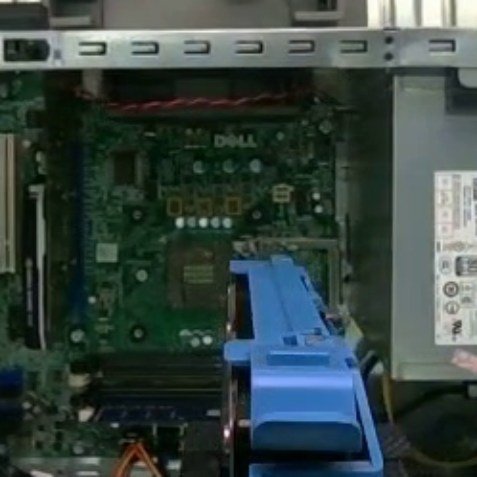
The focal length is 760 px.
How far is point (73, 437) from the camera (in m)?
0.479
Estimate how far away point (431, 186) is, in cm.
33.7
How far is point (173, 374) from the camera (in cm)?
47.6
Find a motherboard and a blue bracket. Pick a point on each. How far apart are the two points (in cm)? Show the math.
Motherboard: at (106, 207), depth ≈ 47.8 cm
Blue bracket: at (315, 451), depth ≈ 12.4 cm
Offset across the image ≈ 9.9 cm
Depth offset = 47.8 - 12.4 = 35.4 cm
Total distance = √(offset across the image² + depth offset²) = √(9.9² + 35.4²) = 36.8 cm
